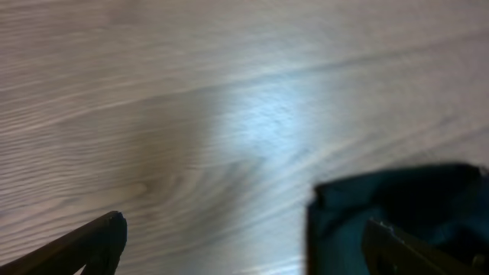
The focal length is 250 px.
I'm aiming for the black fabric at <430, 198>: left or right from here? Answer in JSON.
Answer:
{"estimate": "right"}
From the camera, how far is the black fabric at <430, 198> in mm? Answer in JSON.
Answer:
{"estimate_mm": 274}
